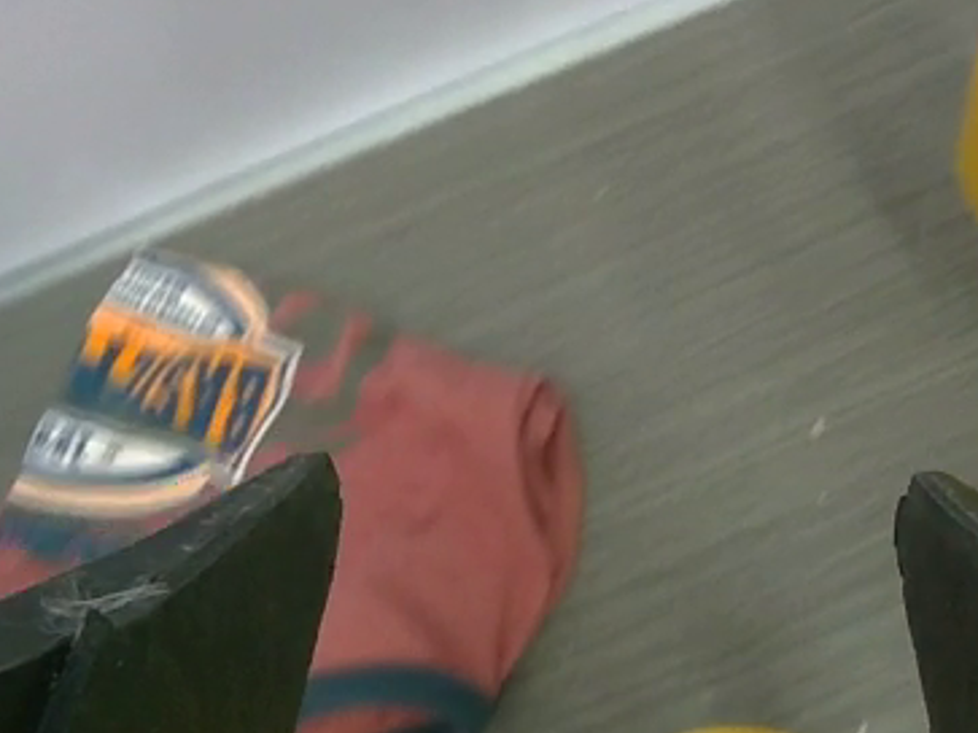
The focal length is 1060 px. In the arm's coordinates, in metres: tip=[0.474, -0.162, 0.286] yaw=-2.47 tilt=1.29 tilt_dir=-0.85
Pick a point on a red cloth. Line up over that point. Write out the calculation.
Red cloth: pixel (453, 451)
Spot straight below the gripper: (733, 685)
Error right in the image ~ -0.103 m
Error up in the image ~ 0.084 m
Image right, in the arm's axes = (cos(yaw), sin(yaw)) = (cos(-2.47), sin(-2.47)) = (-0.783, -0.622)
Image up, in the arm's axes = (-sin(yaw), cos(yaw)) = (0.622, -0.783)
Move = error right * image right + error up * image up = -0.103 * (-0.783, -0.622) + 0.084 * (0.622, -0.783) = (0.133, -0.002) m
Goal = tip + move = (0.474, -0.162) + (0.133, -0.002) = (0.607, -0.164) m
Length of the move = sqrt(0.133**2 + (-0.002)**2) = 0.133 m
Lined up before moving (within 0.02 m)? 0.133 >= 0.02, so no
